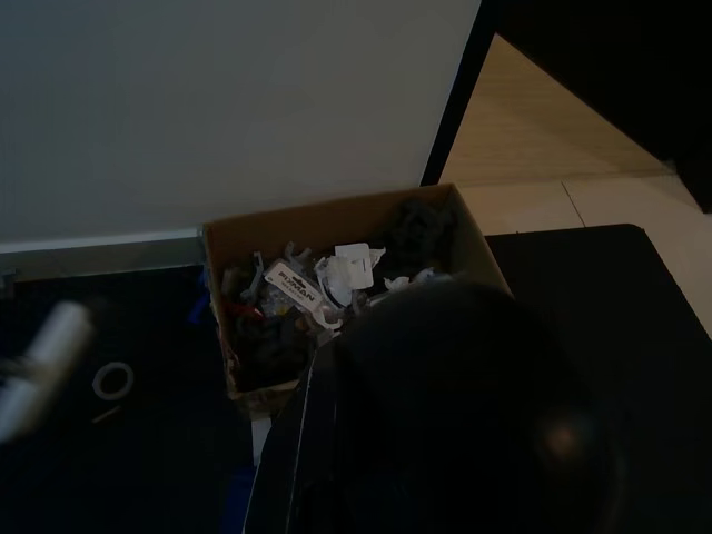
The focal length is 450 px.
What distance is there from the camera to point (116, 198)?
594mm

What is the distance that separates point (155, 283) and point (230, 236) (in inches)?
7.01

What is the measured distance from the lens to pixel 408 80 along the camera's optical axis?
520 mm

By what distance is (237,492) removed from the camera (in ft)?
1.889

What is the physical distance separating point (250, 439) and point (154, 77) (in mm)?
459

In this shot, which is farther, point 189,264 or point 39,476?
point 189,264

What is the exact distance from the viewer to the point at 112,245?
657mm

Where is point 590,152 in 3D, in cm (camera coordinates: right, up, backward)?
(51.0, 23.9, -96.9)

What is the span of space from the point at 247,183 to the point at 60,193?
231mm

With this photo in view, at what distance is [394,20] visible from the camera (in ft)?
1.500

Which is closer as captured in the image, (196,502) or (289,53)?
(289,53)

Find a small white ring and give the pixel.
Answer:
(112, 381)

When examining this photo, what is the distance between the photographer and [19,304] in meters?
0.673

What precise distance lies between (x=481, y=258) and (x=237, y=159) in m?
0.361

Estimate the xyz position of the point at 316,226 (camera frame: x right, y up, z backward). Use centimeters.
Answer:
(-5.6, 5.5, -67.4)

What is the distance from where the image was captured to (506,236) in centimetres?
83.8

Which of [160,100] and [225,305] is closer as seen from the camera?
[160,100]

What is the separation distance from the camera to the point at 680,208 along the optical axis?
927 millimetres
